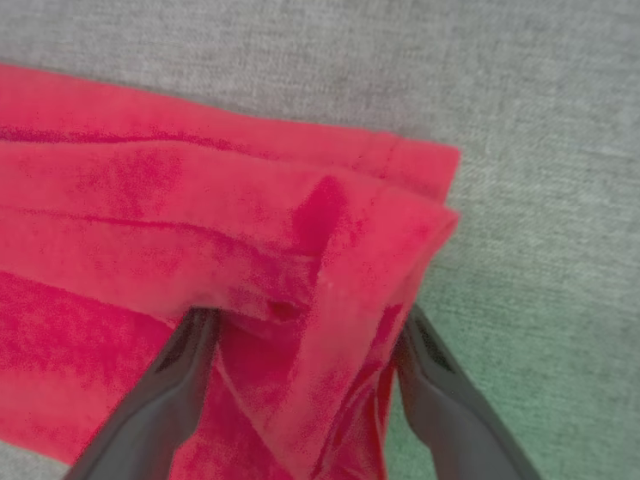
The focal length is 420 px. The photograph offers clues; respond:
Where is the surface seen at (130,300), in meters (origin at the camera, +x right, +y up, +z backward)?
(-0.046, -0.015, -0.099)

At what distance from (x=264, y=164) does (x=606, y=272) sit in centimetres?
8.0

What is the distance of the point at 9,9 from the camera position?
111 millimetres

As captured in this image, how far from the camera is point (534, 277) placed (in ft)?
0.325

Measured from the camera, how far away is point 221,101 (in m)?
0.105

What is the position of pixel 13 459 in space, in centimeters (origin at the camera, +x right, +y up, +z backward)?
(-9.4, -6.8, -12.2)

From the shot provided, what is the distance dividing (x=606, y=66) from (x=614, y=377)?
7.0 cm

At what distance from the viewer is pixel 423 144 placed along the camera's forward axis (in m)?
0.098

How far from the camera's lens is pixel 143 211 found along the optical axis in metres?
0.095

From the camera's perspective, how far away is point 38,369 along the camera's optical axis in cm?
10.8

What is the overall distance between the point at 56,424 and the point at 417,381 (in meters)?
0.097

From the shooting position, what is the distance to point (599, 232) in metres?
0.097

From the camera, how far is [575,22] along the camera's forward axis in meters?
0.097

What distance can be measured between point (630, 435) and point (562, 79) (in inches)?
3.24

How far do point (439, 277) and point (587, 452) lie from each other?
0.052 m

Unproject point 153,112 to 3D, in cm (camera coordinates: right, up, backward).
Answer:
(-4.1, 3.1, -10.0)

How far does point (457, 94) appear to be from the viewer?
99 millimetres
